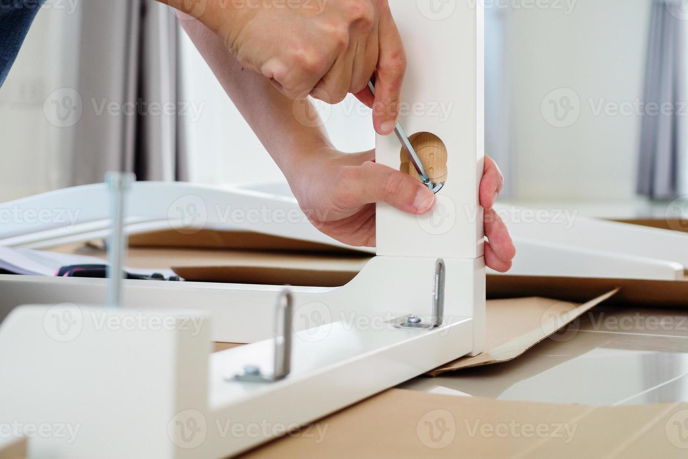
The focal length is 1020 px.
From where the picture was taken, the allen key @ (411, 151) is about 67.1 centimeters away.
